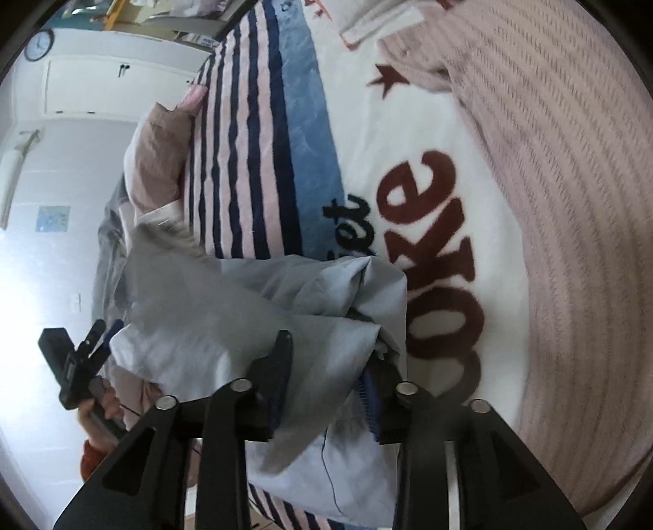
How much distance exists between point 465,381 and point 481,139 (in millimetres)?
186

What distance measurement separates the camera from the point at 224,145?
16.42 inches

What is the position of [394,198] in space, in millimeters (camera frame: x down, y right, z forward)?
(-68, 64, 206)

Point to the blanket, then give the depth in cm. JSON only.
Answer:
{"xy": [253, 135], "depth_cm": 34.9}

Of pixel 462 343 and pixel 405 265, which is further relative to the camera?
pixel 405 265

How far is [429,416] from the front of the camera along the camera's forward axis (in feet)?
0.20

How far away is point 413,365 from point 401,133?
0.21m

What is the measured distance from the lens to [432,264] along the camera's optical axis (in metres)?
0.19

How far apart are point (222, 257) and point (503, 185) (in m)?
0.42

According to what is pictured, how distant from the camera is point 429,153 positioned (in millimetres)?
175

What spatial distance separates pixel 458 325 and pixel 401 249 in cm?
8.0

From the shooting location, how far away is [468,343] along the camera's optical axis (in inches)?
6.59

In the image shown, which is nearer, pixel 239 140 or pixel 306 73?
pixel 306 73

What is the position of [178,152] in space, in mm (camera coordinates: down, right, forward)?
(-329, -375, 525)

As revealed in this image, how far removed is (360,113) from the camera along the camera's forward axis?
0.22 metres

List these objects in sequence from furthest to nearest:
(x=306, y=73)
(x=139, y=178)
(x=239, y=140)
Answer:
(x=139, y=178)
(x=239, y=140)
(x=306, y=73)

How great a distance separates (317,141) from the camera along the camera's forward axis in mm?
262

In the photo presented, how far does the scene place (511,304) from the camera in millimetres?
142
